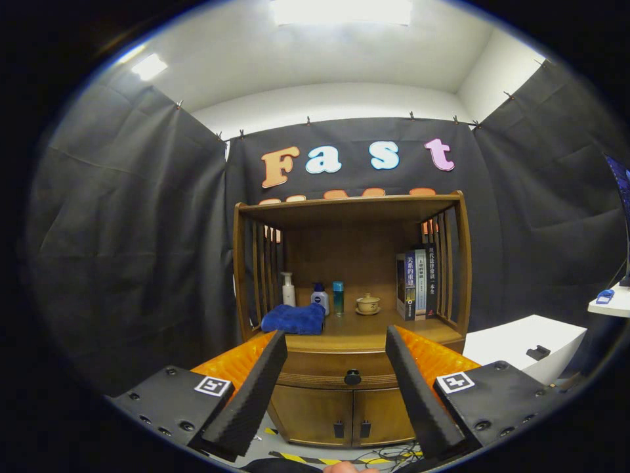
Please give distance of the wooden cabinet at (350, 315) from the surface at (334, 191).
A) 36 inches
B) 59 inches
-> A
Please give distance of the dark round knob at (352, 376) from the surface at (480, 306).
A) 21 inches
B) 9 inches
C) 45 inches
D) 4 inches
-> C
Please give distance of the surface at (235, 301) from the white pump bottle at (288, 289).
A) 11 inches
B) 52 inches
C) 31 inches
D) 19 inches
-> C
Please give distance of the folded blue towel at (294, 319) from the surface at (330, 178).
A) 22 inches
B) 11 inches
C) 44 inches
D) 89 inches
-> C
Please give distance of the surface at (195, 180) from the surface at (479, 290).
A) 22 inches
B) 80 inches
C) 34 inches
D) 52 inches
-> B
